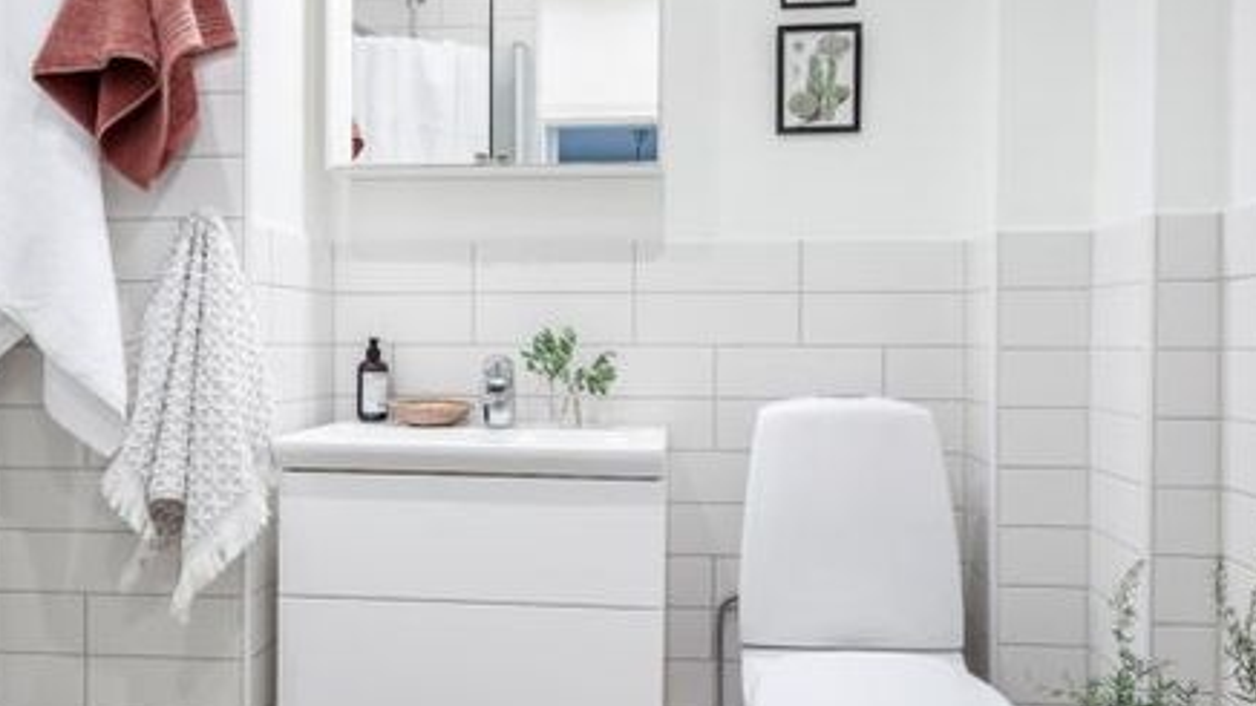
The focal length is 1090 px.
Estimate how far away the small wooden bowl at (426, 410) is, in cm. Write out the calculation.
Edges: (391, 412), (471, 412)
True size ≈ 15.9 cm
Size in pixels = 471 - 391 = 80 px
Distance = focal length · true size / size in pixels = 1090 · 15.9 / 80 = 216.6 cm
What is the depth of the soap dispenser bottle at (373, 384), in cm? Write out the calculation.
Edges: (373, 337), (373, 423)
True size ≈ 17.3 cm
Size in pixels = 423 - 337 = 86 px
Distance = focal length · true size / size in pixels = 1090 · 17.3 / 86 = 219.3 cm
